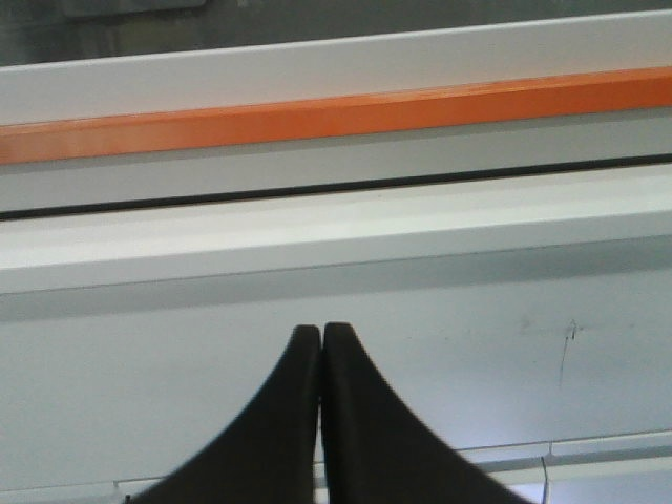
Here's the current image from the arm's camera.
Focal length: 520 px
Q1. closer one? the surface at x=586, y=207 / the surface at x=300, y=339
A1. the surface at x=300, y=339

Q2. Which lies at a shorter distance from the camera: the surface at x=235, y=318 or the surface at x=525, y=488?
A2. the surface at x=235, y=318

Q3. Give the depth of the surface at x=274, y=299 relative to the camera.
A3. 35.8 centimeters

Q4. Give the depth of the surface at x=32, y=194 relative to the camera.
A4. 37.5 centimeters

